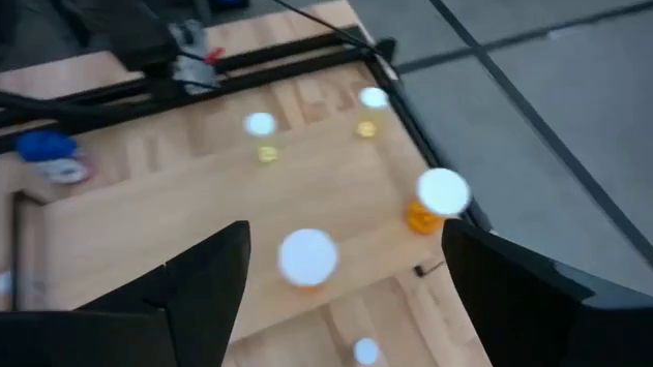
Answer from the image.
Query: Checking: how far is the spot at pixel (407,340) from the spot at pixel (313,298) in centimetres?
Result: About 18.9 cm.
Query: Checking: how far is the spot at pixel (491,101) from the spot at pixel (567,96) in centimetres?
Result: About 43.1 cm.
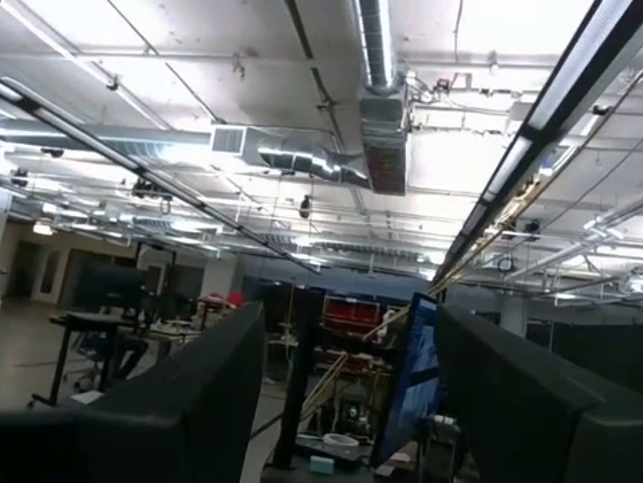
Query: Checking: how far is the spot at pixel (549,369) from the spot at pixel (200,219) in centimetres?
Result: About 493.9 cm.
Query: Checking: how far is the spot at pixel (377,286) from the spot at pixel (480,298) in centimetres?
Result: About 110.9 cm.
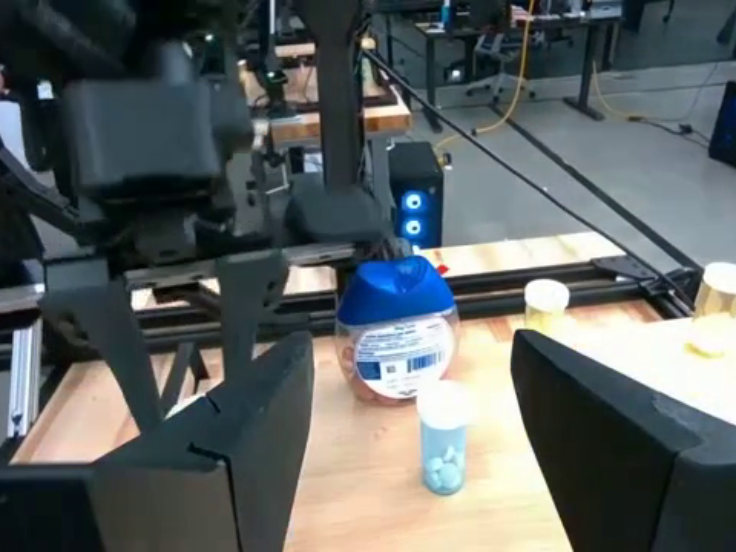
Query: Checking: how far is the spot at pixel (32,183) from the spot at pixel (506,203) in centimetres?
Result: About 260.5 cm.
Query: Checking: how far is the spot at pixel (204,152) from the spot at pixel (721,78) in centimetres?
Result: About 556.0 cm.
